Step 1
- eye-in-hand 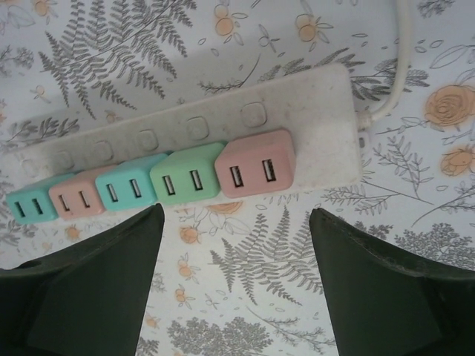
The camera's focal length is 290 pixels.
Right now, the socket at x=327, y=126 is 83 mm from the gripper tips.
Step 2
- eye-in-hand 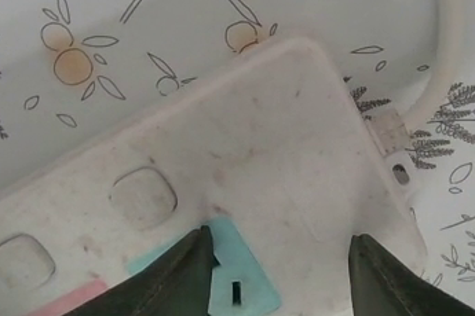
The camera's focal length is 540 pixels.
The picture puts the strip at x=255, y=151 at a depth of 153 mm.
